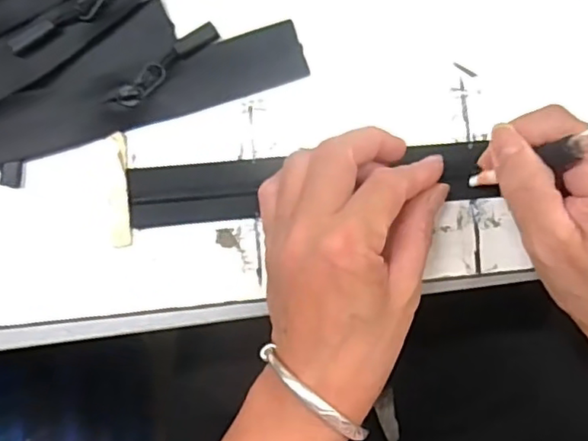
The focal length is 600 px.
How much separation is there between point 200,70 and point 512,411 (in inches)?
12.31

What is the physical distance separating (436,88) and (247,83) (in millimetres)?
100

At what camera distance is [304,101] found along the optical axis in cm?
32.6

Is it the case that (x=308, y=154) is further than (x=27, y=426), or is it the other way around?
(x=27, y=426)

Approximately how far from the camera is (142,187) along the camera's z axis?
1.088 feet

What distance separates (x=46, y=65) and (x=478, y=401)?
35.9cm

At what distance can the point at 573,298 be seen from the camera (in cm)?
25.8

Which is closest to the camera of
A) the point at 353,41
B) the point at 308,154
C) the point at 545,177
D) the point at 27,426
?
the point at 545,177

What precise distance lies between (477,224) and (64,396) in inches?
23.96

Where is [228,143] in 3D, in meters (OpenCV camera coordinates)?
(-0.032, -0.040, 0.328)

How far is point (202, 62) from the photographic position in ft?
1.087

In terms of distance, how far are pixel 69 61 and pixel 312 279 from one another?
17.7 centimetres

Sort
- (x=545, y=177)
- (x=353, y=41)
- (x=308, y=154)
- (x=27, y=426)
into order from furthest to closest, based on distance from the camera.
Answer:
(x=27, y=426), (x=353, y=41), (x=308, y=154), (x=545, y=177)

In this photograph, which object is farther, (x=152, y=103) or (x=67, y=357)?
(x=67, y=357)

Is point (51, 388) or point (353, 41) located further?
point (51, 388)

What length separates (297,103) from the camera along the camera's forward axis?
32.6 cm

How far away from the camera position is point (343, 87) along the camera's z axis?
0.323m

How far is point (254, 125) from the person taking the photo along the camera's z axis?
1.078 feet

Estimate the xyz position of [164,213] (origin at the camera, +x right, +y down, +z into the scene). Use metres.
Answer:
(-0.064, -0.003, 0.332)

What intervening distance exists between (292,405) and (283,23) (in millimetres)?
195

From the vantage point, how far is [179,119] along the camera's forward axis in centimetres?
33.0

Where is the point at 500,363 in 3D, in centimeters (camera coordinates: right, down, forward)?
(16.2, 11.3, 45.3)

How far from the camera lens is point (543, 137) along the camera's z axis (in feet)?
0.819
